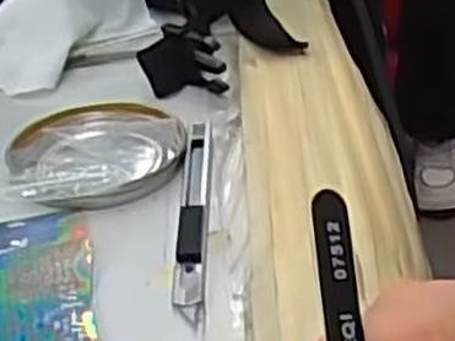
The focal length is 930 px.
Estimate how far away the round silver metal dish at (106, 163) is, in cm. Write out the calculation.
Edge pixels: (8, 174), (187, 138)
Real size across the view ≈ 8.2 cm
Size in pixels = √((187 − 8)² + (174 − 138)²) = 183 px
Depth = focal length × real size ÷ size in pixels = 930 × 8.2 ÷ 183 = 41.7 cm
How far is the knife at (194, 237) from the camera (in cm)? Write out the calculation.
Edge pixels: (197, 124), (186, 319)
Real size across the view ≈ 8.0 cm
Size in pixels = √((197 − 186)² + (319 − 124)²) = 195 px
Depth = focal length × real size ÷ size in pixels = 930 × 8.0 ÷ 195 = 38.2 cm
